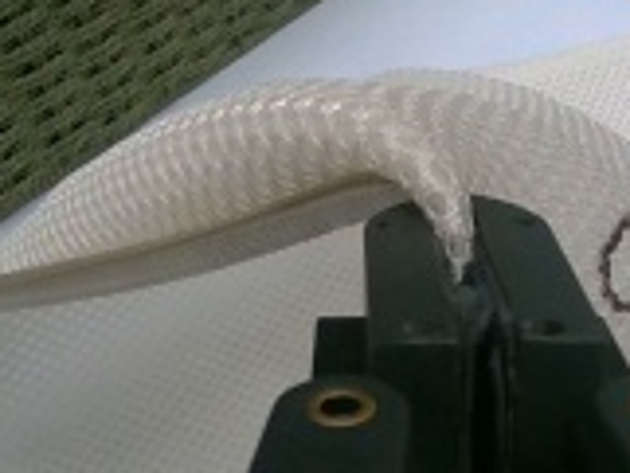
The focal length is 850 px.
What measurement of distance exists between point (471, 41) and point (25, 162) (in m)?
0.209

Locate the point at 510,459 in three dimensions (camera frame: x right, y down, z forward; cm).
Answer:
(1.8, 2.1, 7.8)

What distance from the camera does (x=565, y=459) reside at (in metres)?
0.077

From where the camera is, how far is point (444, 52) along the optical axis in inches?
15.74

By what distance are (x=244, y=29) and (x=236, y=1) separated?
1.6 centimetres

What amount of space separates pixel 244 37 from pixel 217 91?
0.030 m

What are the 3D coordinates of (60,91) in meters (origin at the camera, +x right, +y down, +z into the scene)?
(-0.101, -0.058, 0.348)

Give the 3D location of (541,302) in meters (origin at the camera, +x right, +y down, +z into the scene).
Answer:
(0.022, 0.007, 0.082)

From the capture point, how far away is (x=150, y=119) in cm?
38.9

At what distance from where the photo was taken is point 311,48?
411 mm

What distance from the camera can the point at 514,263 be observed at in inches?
3.58

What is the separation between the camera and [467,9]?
0.417 meters

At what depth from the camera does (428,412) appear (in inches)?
3.10

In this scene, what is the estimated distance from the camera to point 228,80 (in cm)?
40.2

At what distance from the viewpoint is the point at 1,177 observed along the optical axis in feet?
1.150

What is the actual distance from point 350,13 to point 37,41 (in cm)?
15.9
